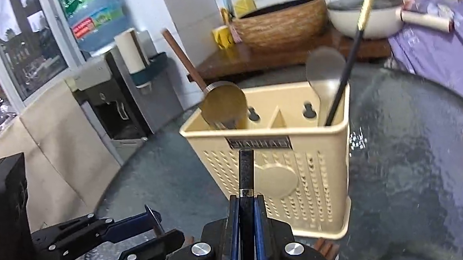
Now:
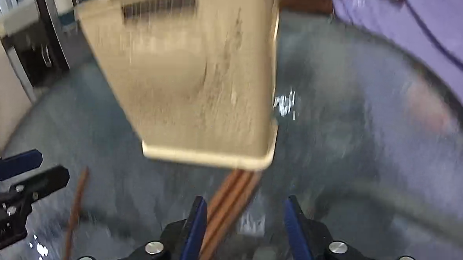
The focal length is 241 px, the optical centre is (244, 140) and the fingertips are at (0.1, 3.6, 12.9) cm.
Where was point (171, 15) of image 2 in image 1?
[269, 147]
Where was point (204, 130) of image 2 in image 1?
[294, 216]
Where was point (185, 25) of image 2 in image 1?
[280, 153]
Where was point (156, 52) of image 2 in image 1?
[257, 168]
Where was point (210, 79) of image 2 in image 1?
[299, 187]
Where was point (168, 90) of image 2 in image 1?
[266, 190]
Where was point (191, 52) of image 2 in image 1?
[284, 170]
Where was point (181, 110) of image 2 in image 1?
[276, 204]
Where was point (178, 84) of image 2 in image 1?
[275, 189]
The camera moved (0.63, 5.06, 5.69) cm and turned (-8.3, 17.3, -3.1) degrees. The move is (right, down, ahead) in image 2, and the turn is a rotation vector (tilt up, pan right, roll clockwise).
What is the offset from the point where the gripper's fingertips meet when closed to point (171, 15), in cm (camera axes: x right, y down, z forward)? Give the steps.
Same point in image 1: (269, 147)
Lens distortion: too large to triangulate
Estimated depth ~ 12.1 cm
Right of the camera ~ -4.2 cm
Down from the camera ~ -7.2 cm
From the fingertips = (right, down, depth) - fingertips = (-4.2, -7.2, 12.1) - (0.1, 3.6, 12.9) = (-4.3, -10.8, -0.8) cm
Between the fingers? no
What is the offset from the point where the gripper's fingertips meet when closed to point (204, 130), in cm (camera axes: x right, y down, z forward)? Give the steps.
Same point in image 1: (294, 216)
Lens distortion: small
With the camera's turn undone = (294, 216) rotated by (8.3, -17.3, 3.1) degrees = (217, 179)
Shift in y = 179 - 130 = 49 px
Pixels from centre = 179 - 140 = 39 px
Depth = (focal length * move down - pixels from centre * move ahead) / shift = (241 * 5.06 - 39 * 5.69) / 49 = (1219.46 - 221.91) / 49 = 997.55 / 49 = 20.4 cm
Right of the camera = (x - centre x) * depth / focal length = (204 - 244) * 20.4 / 241 = -3.4 cm
Down from the camera = (y - centre y) * depth / focal length = (130 - 140) * 20.4 / 241 = -0.8 cm
From the fingertips = (right, down, depth) - fingertips = (-3.4, -0.8, 20.4) - (0.1, 3.6, 12.9) = (-3.5, -4.4, 7.5) cm
Between the fingers? no
